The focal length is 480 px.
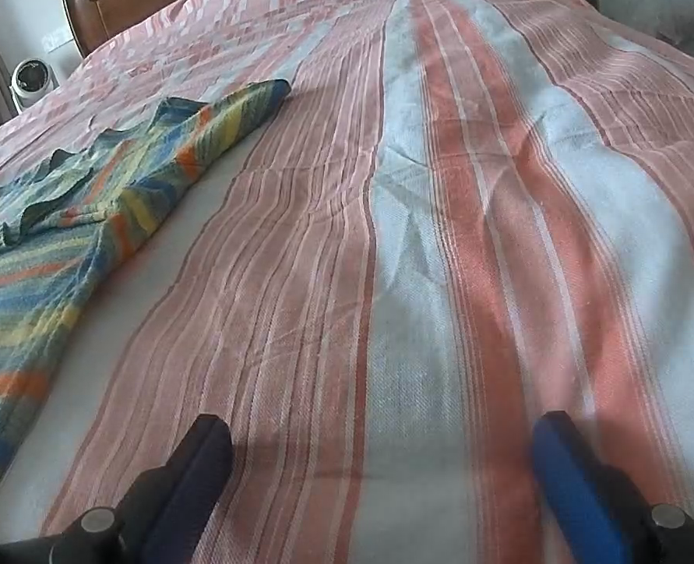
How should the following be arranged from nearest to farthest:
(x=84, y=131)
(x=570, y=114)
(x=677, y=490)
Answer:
(x=677, y=490) → (x=570, y=114) → (x=84, y=131)

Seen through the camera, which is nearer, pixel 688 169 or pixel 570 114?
pixel 688 169

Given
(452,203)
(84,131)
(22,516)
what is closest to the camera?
(22,516)

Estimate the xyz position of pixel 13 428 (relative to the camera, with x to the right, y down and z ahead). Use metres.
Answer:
(-0.111, 0.047, 0.125)

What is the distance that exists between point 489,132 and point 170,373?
0.543 ft

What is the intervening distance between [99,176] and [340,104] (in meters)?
0.185

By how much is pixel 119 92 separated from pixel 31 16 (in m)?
1.932

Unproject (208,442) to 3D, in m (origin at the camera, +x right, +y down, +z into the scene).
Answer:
(-0.030, 0.034, 0.096)

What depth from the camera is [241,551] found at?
8.8cm

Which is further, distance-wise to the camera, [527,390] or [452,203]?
[452,203]

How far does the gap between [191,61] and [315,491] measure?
2.477 feet

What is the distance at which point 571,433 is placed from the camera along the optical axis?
83mm

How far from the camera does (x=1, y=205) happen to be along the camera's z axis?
0.370 meters

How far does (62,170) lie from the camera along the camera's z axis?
38.7 centimetres

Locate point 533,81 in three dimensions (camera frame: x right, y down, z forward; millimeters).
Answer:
(104, -114, 240)

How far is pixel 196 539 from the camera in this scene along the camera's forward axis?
0.081 metres

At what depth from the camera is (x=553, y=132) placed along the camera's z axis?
0.189 m

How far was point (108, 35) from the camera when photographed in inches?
65.79

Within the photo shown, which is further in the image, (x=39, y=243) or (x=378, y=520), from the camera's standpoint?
(x=39, y=243)

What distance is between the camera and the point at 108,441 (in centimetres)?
11.8

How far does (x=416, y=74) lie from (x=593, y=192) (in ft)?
0.584

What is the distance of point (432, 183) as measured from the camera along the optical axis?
0.180 m

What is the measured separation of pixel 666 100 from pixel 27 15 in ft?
8.832
